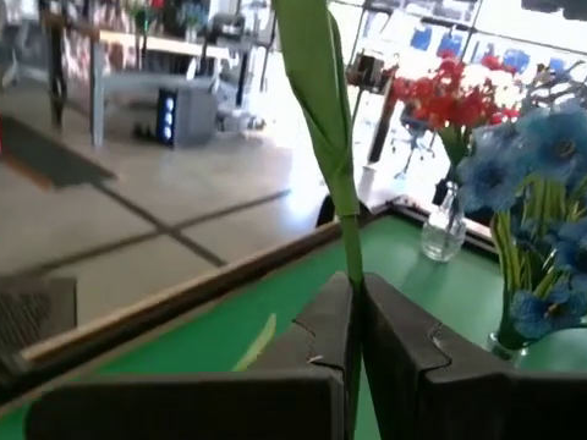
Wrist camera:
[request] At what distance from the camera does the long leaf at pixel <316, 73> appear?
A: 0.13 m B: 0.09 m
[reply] B
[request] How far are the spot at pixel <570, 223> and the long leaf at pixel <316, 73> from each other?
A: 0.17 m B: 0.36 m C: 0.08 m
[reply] A
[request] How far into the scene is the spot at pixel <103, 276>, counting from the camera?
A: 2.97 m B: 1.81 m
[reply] B
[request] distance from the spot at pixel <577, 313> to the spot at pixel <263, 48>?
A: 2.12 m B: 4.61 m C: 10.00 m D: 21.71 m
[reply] B
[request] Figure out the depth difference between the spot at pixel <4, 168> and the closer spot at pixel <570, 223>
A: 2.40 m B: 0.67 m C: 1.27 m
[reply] A
